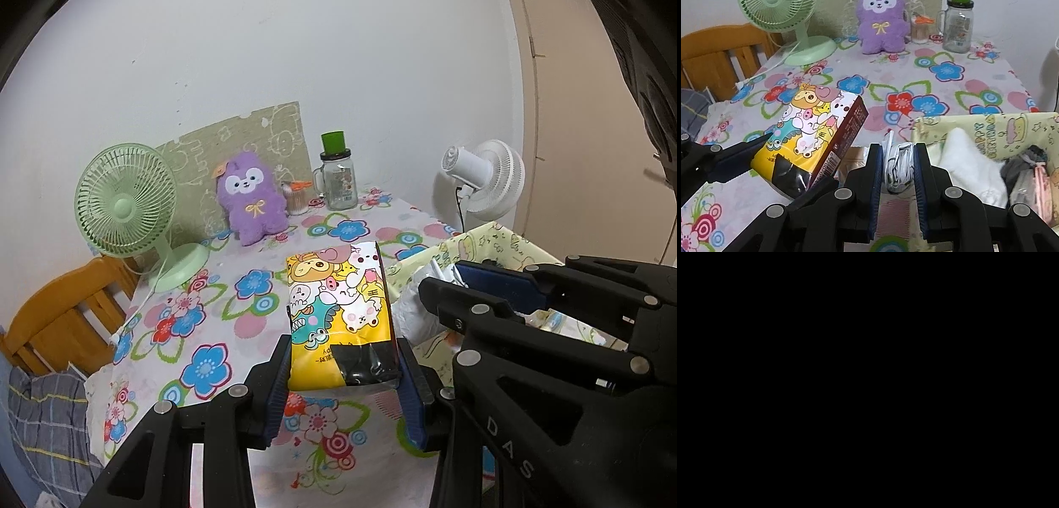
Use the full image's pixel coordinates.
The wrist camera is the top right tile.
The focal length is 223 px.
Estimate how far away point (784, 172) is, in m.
0.11
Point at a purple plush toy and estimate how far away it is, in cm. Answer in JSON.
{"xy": [881, 17], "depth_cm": 56.3}
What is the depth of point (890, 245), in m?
0.21
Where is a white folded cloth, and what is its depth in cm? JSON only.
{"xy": [970, 165], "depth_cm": 19.8}
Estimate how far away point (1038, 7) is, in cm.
61.9
